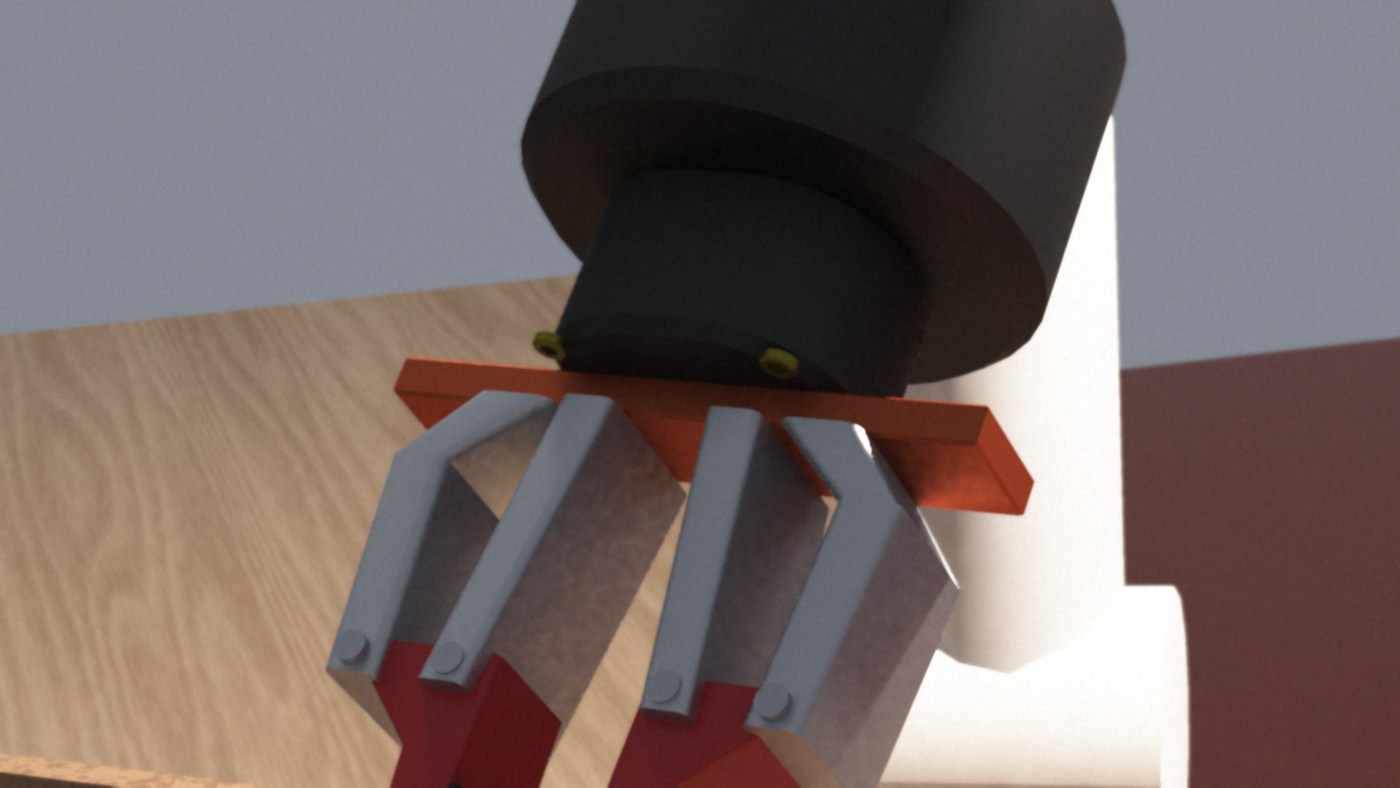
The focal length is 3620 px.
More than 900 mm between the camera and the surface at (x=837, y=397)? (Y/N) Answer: N
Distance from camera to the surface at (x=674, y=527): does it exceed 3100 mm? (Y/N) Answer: N
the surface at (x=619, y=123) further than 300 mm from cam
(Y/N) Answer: Y
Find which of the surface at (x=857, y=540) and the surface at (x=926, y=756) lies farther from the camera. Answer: The surface at (x=926, y=756)
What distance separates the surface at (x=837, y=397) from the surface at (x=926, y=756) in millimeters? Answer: About 410 mm
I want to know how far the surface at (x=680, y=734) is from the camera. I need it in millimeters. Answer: About 439 mm
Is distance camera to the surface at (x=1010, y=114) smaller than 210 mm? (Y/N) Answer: N
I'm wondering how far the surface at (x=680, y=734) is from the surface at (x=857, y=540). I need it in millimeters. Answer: About 32 mm
